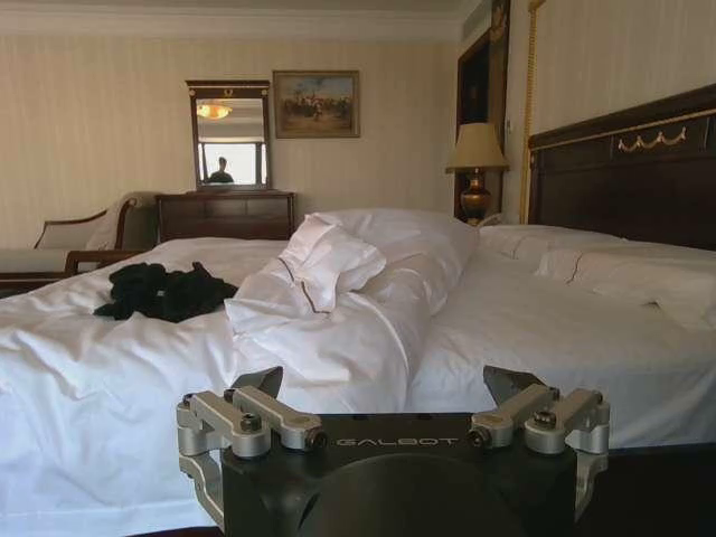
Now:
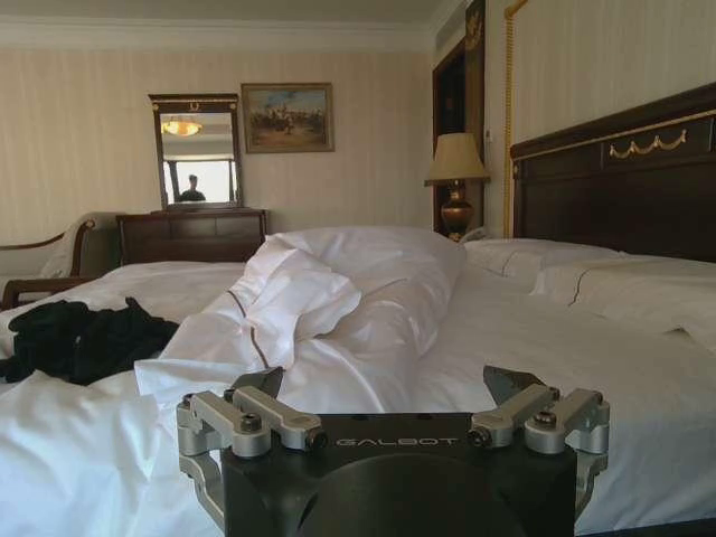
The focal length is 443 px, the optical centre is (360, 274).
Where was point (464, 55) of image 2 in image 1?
[489, 46]
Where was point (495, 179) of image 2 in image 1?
[513, 168]
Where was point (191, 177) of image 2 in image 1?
[221, 159]
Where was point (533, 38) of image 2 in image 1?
[554, 33]
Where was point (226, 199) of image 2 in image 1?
[253, 181]
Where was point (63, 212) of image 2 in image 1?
[105, 190]
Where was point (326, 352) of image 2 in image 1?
[359, 302]
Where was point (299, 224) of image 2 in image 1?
[325, 206]
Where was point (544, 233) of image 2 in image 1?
[556, 220]
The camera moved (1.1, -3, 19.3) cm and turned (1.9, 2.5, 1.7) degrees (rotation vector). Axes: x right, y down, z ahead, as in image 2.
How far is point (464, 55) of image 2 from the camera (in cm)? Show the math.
In image 1: (489, 46)
Lens distortion: small
With the camera's turn undone = (489, 46) rotated by (-1.9, -2.5, -1.7) degrees = (460, 63)
Shift in y = 63 − 55 = 8 px, too small to triangulate
Estimated depth ≈ 330.2 cm
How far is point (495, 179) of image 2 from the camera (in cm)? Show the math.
In image 1: (513, 168)
Lens distortion: small
With the camera's turn undone = (513, 168) rotated by (-1.9, -2.5, -1.7) degrees = (488, 181)
Shift in x = 488 − 495 = -7 px, too small to triangulate
Estimated depth ≈ 289.7 cm
